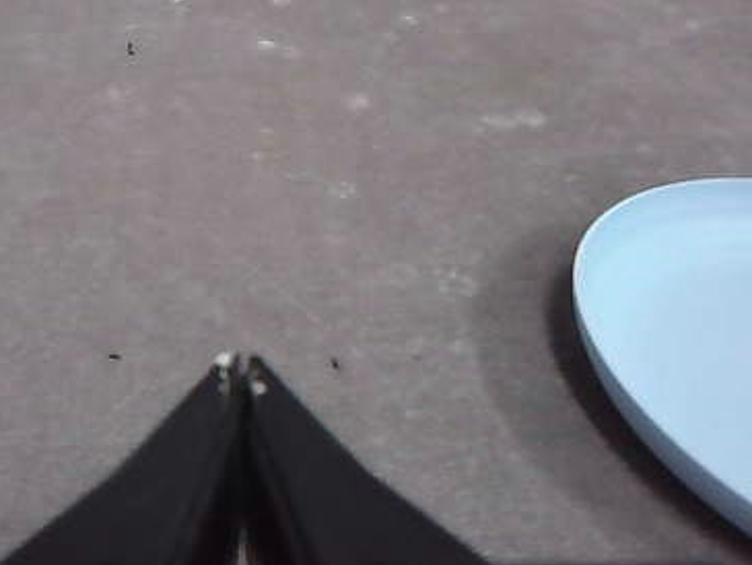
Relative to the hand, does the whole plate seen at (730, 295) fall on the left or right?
right
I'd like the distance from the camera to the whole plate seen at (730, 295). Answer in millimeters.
346 mm
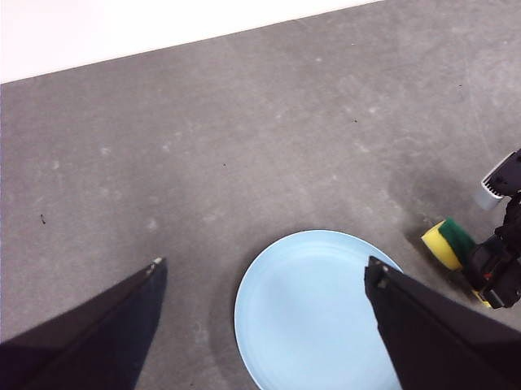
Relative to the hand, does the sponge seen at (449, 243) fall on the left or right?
right
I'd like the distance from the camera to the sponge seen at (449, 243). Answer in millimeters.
428 mm
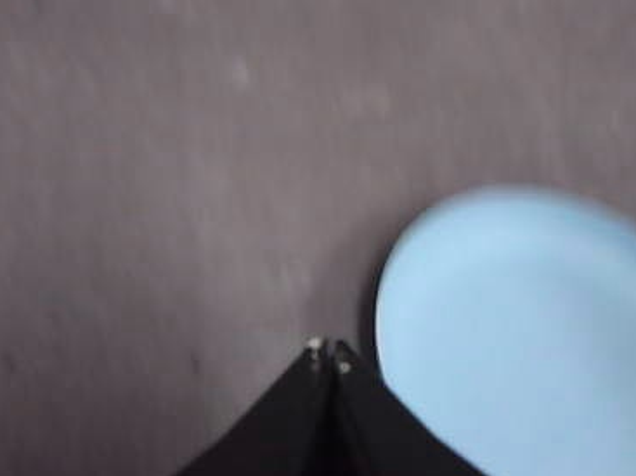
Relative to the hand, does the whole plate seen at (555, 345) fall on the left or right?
right
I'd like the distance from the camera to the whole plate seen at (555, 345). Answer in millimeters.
393 mm
